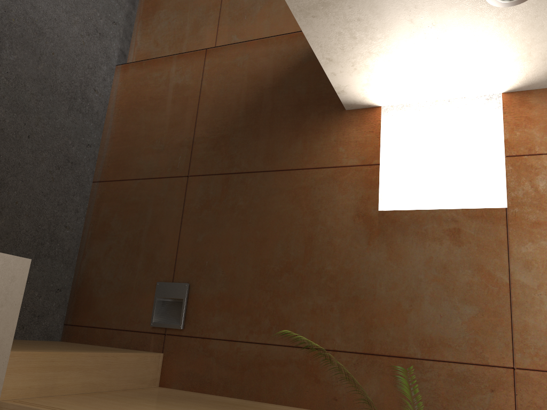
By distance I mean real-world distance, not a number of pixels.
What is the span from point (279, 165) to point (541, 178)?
134 centimetres

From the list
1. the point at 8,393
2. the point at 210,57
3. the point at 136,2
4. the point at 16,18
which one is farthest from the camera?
the point at 136,2

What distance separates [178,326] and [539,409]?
180 cm

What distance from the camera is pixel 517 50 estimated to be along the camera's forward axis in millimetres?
2042

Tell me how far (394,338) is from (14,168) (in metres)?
2.31

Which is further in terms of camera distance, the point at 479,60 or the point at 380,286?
the point at 380,286

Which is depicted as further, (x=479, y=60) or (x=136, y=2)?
(x=136, y=2)

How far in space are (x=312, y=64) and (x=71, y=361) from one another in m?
2.07

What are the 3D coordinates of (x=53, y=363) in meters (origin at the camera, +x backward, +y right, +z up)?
(-2.02, -0.94, -0.67)

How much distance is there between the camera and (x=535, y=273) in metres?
2.09

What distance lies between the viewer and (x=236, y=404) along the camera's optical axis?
89.0 inches

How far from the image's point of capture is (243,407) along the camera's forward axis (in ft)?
7.15

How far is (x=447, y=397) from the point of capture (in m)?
2.09

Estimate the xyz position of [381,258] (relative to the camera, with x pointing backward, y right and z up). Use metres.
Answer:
(-2.38, 0.54, -0.27)

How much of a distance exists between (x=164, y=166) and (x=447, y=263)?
1838 mm

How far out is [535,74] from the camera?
220 cm

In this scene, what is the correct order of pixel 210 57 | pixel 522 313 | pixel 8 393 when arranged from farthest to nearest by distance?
pixel 210 57 > pixel 522 313 > pixel 8 393

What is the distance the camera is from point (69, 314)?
3.06 m

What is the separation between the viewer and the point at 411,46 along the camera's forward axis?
81.8 inches

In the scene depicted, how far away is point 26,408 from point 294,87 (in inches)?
83.5

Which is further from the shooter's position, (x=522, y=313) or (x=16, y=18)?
(x=16, y=18)

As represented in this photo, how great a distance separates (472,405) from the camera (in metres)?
2.04

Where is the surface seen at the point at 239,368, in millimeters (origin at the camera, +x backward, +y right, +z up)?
(-2505, -179, -863)
